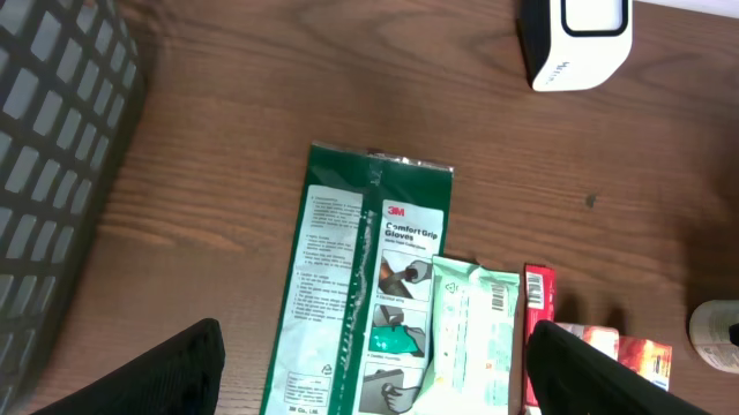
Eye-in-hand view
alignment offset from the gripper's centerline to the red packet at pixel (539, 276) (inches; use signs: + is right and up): (6.3, -5.6)
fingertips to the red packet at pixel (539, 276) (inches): 12.1
